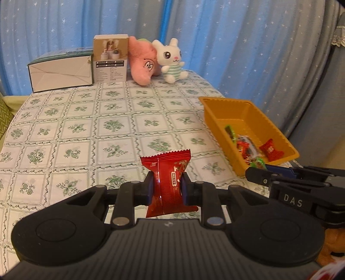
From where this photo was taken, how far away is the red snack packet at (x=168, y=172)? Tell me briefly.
The depth is 14.2 centimetres.
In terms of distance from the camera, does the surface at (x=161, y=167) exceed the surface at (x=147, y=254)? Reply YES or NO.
YES
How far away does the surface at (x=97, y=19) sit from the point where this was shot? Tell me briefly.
65.4 centimetres.
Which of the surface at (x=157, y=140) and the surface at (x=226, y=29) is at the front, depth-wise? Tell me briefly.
Going with the surface at (x=157, y=140).
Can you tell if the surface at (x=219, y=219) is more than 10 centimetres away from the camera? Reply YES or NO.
NO
